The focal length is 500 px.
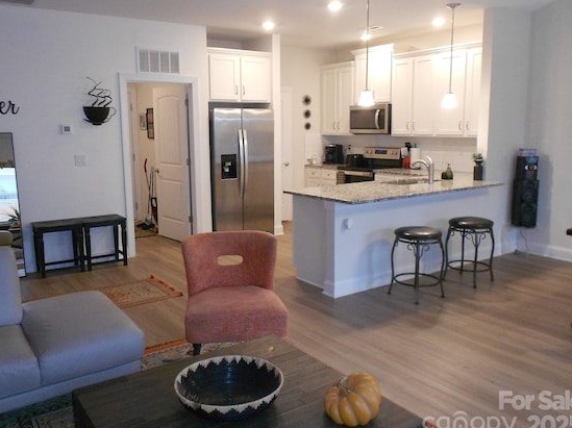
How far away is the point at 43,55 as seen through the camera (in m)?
4.97

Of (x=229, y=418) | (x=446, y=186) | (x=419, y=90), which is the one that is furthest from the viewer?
(x=419, y=90)

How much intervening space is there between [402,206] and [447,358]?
1785 mm

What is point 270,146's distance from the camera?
6.74 meters

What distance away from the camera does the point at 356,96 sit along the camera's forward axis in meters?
7.30

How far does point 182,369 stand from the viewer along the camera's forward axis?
2139 mm

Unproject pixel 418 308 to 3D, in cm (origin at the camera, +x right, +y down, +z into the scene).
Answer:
(107, 76, 412)

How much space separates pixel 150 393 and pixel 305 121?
6.35m

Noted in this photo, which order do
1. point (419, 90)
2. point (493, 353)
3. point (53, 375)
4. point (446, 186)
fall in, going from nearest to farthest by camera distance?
point (53, 375)
point (493, 353)
point (446, 186)
point (419, 90)

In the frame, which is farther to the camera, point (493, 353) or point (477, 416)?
point (493, 353)

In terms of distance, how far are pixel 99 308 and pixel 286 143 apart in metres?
5.05

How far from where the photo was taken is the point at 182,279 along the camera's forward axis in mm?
4973

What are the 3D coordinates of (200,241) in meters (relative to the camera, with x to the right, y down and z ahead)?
(-0.56, 0.18, 3.30)

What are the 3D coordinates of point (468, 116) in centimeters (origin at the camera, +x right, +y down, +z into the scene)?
(216, -116, 600)

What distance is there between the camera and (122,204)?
5.67 meters

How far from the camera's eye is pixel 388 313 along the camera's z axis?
4007 mm

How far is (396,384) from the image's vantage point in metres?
2.92

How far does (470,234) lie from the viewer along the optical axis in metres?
5.35

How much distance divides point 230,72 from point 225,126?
71 cm

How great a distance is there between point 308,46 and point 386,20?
198 centimetres

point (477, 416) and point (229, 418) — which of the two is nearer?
point (229, 418)

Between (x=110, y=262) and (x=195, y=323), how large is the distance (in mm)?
3024

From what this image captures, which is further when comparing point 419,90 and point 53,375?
point 419,90
